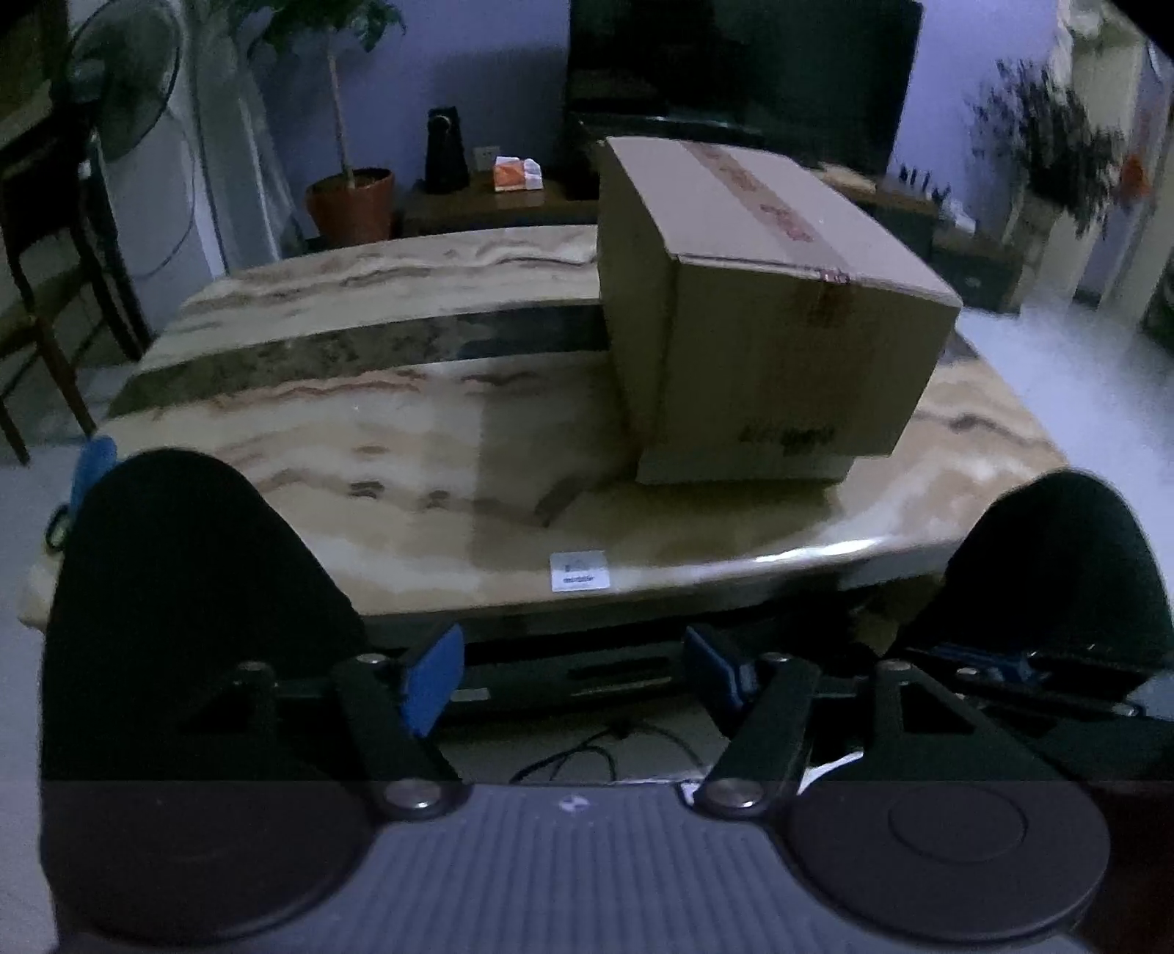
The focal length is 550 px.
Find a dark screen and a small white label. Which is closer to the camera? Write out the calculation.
Dark screen: pixel (742, 66), depth ~ 110.2 cm
Small white label: pixel (579, 571), depth ~ 41.1 cm
Depths: 41.1 < 110.2
Closer to the camera: small white label
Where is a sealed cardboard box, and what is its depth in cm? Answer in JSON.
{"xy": [763, 309], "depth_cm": 30.5}
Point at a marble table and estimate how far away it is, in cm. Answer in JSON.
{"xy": [366, 439], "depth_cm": 49.5}
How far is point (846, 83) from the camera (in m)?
1.126
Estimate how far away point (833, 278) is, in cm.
28.9
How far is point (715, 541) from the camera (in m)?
0.433
